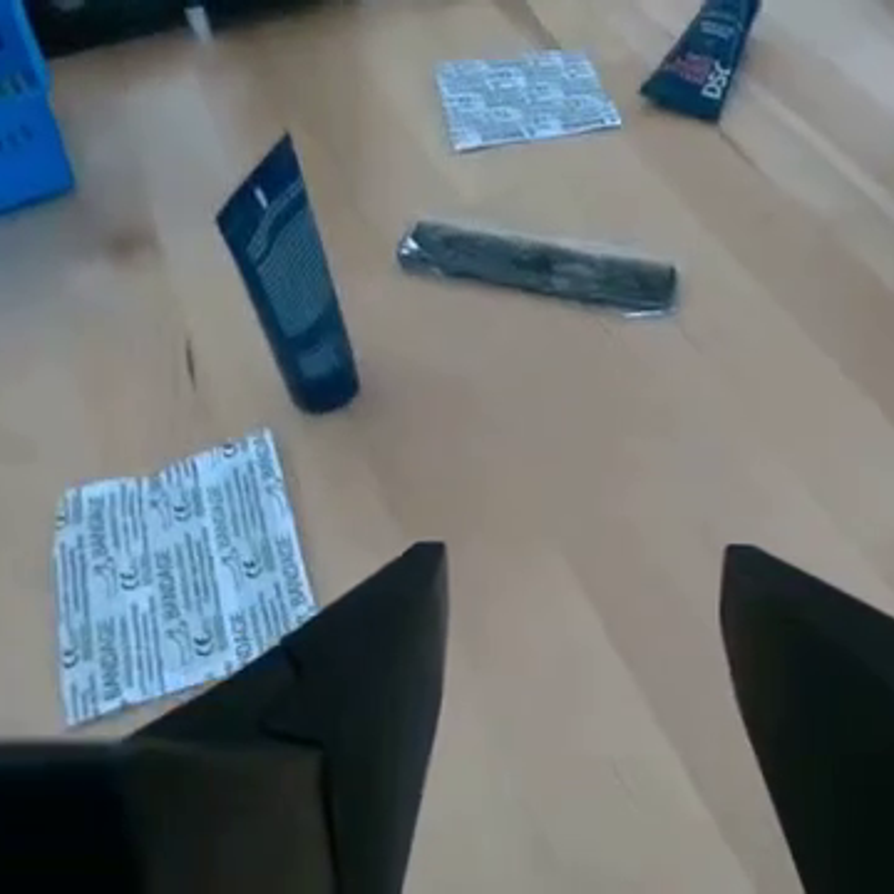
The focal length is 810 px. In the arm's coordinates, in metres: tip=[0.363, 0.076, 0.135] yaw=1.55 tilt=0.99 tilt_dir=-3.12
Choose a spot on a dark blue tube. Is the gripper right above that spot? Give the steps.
Dark blue tube: at (286, 274)
Spot straight below the gripper: (585, 819)
Offset right in the image ≈ -0.092 m
Offset up in the image ≈ 0.152 m
Image right, in the arm's axes = (cos(yaw), sin(yaw)) = (cos(1.55), sin(1.55)) = (0.021, 1.000)
Image up, in the arm's axes = (-sin(yaw), cos(yaw)) = (-1.000, 0.021)
Move = offset right * image right + offset up * image up = -0.092 * (0.021, 1.000) + 0.152 * (-1.000, 0.021) = (-0.154, -0.089) m
New position = tip + move = (0.363, 0.076) + (-0.154, -0.089) = (0.209, -0.013) m
Length of the move = sqrt((-0.154)^2 + (-0.089)^2) = 0.178 m
Lined up (within 0.02 m)? 0.178 >= 0.02, so no
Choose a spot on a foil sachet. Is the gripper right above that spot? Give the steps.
Foil sachet: at (182, 574)
Spot straight below the gripper: (585, 819)
Offset right in the image ≈ -0.138 m
Offset up in the image ≈ 0.079 m
Image right, in the arm's axes = (cos(yaw), sin(yaw)) = (cos(1.55), sin(1.55)) = (0.021, 1.000)
Image up, in the arm's axes = (-sin(yaw), cos(yaw)) = (-1.000, 0.021)
Move = offset right * image right + offset up * image up = -0.138 * (0.021, 1.000) + 0.079 * (-1.000, 0.021) = (-0.082, -0.136) m
New position = tip + move = (0.363, 0.076) + (-0.082, -0.136) = (0.281, -0.060) m
Length of the move = sqrt((-0.082)^2 + (-0.136)^2) = 0.159 m
Lined up (within 0.02 m)? 0.159 >= 0.02, so no
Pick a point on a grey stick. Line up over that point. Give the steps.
Grey stick: at (542, 266)
Spot straight below the gripper: (585, 819)
Offset right in the image ≈ -0.009 m
Offset up in the image ≈ 0.230 m
Image right, in the arm's axes = (cos(yaw), sin(yaw)) = (cos(1.55), sin(1.55)) = (0.021, 1.000)
Image up, in the arm's axes = (-sin(yaw), cos(yaw)) = (-1.000, 0.021)
Move = offset right * image right + offset up * image up = -0.009 * (0.021, 1.000) + 0.230 * (-1.000, 0.021) = (-0.230, -0.004) m
New position = tip + move = (0.363, 0.076) + (-0.230, -0.004) = (0.133, 0.072) m
Length of the move = sqrt((-0.230)^2 + (-0.004)^2) = 0.230 m
Lined up to begin with (within 0.02 m)? 0.230 >= 0.02, so no
